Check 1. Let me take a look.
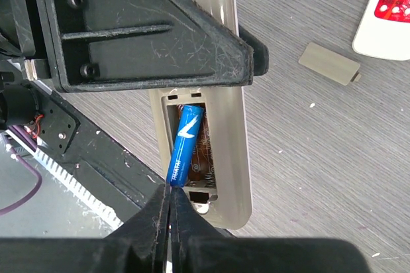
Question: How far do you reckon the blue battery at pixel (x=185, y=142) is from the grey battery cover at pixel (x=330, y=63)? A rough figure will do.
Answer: 236 millimetres.

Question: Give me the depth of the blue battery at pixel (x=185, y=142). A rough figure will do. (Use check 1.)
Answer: 142 millimetres.

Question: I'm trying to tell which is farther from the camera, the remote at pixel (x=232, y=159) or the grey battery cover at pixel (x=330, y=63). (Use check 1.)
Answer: The grey battery cover.

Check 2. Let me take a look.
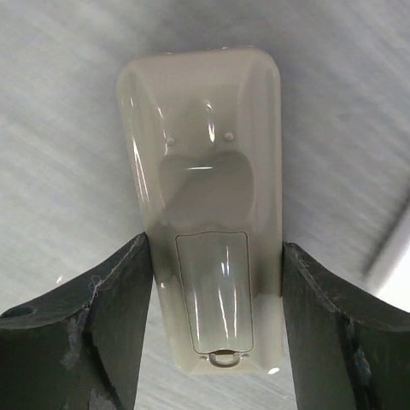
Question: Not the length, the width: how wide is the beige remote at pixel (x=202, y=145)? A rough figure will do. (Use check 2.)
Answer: 49 millimetres.

